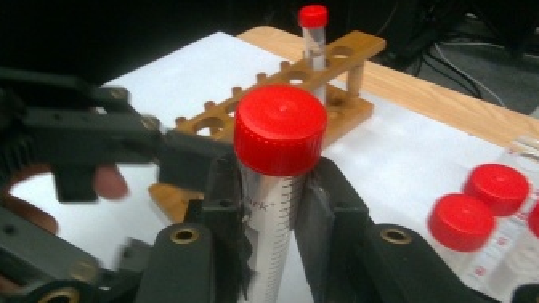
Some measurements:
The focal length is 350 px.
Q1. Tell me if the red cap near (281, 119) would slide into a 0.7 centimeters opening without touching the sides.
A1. nope

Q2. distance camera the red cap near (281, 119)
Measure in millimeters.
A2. 68 millimeters

